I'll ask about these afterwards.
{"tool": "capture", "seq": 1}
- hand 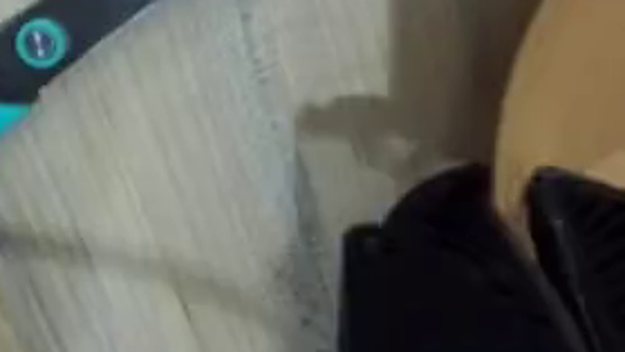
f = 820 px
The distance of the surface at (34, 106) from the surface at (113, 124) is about 0.021 m.
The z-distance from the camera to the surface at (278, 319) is 0.235 m.
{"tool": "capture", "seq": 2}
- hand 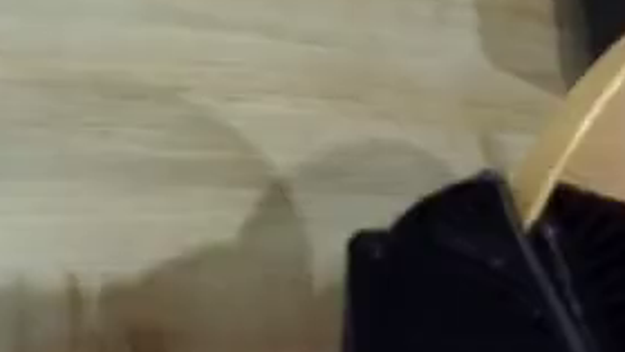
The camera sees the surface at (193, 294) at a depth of 0.433 m.
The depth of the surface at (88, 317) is 0.409 m.
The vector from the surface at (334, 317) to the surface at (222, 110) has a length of 0.133 m.
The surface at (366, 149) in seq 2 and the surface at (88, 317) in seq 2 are 0.189 m apart.
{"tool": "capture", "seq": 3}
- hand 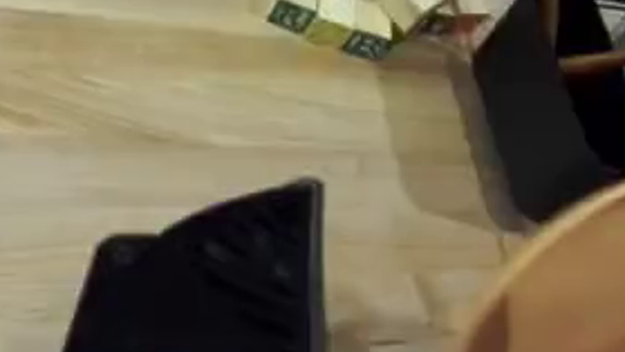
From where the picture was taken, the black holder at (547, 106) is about 0.534 m away.
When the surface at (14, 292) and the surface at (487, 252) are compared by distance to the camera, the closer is the surface at (14, 292).
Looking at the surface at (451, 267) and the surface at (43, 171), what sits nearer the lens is the surface at (43, 171).
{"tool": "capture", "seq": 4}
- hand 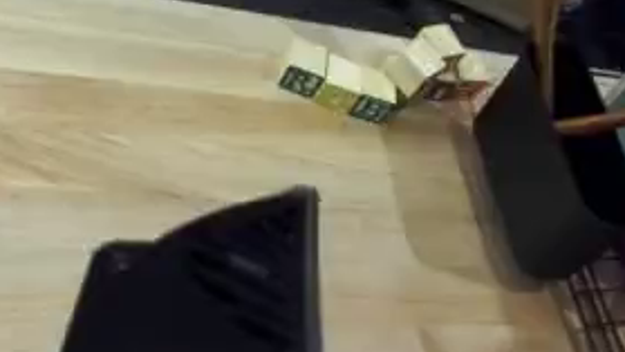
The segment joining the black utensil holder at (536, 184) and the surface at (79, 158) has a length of 0.313 m.
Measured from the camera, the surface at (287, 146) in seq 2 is 0.475 m away.
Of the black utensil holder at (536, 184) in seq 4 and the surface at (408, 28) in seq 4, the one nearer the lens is the black utensil holder at (536, 184) in seq 4.
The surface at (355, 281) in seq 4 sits 0.580 m from the camera.
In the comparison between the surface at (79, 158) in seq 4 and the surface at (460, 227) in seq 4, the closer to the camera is the surface at (79, 158) in seq 4.
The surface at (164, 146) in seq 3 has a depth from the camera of 0.529 m.
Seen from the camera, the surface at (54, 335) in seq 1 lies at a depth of 0.237 m.
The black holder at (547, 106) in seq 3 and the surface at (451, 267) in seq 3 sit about 0.132 m from each other.
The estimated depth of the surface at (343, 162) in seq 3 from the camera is 0.581 m.
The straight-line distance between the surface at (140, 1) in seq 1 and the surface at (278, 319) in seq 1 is 0.098 m.
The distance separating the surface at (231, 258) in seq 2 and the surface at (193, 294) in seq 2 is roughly 0.028 m.
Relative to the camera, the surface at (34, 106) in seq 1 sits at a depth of 0.214 m.
